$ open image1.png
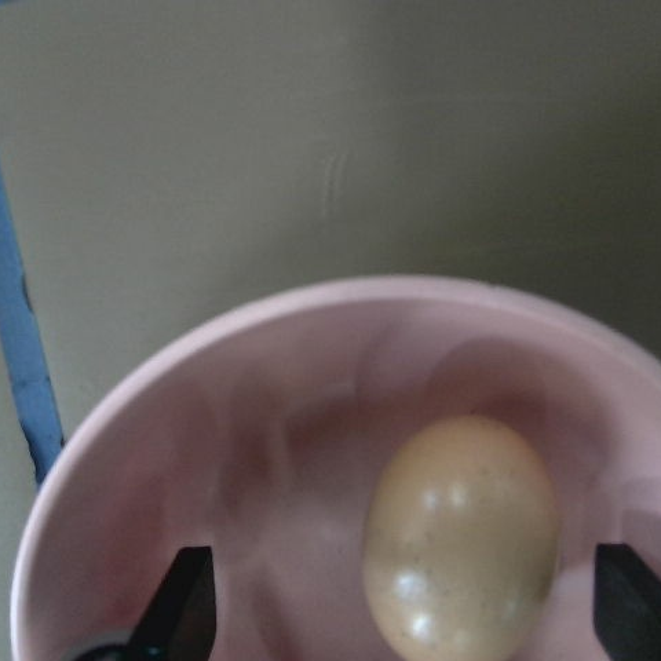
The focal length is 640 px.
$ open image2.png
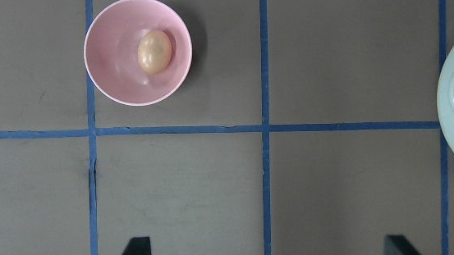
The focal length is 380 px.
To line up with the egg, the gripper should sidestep left.
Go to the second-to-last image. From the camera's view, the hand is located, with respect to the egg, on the left.
